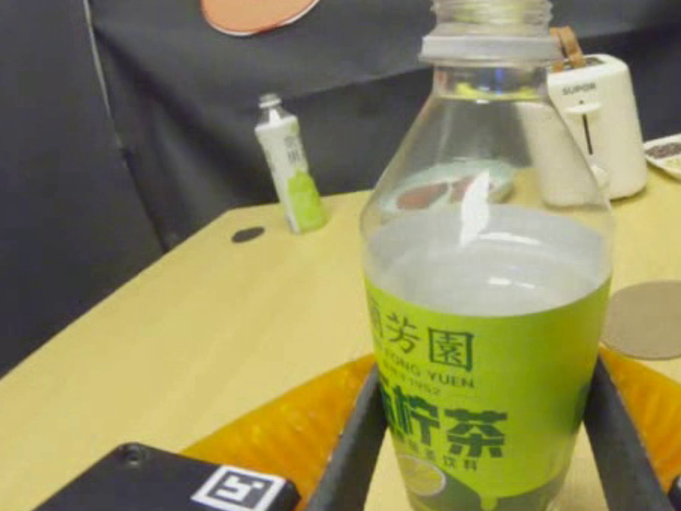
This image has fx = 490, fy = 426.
What is the distance between the round coaster at pixel (x=665, y=319) and the pale wooden counter at pixel (x=221, y=337), measured point to point in cm? Answer in JSON.
Answer:
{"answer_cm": 37.4}
Pick the farther one: the round coaster at pixel (x=665, y=319) or the point at (x=133, y=194). Answer in JSON.
Answer:
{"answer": "point at (x=133, y=194)"}
For this image, determine the depth of the uncapped bottle at pixel (x=488, y=277). [cm] Answer in JSON.
Answer:
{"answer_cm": 9.2}
I need to know which of the point at (x=157, y=284) and the point at (x=135, y=253) is farther from the camera. Answer in JSON.
Answer:
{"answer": "point at (x=135, y=253)"}
Is the point at (x=275, y=170) more distant from the camera than 28 centimetres? Answer in JSON.
Answer:
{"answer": true}
